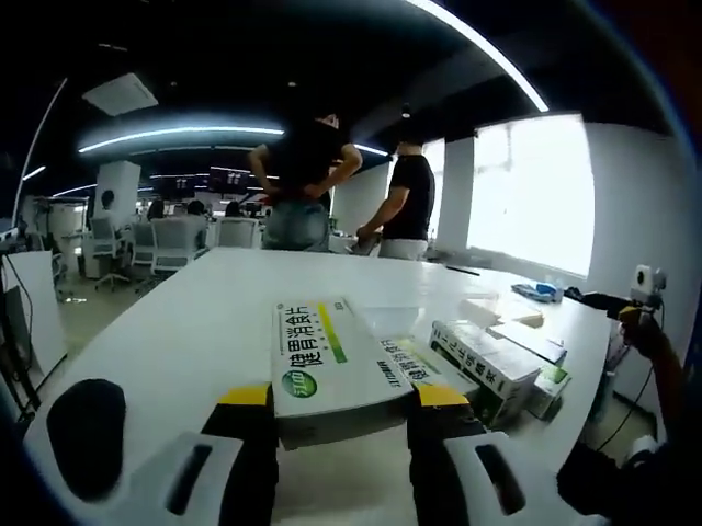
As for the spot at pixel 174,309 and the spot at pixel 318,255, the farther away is the spot at pixel 318,255.
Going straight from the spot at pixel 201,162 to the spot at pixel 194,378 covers 4.762 m.
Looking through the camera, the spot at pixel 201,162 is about 3.380 m away.
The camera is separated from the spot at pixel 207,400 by 0.150 m.
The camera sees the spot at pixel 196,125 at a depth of 2.715 m.
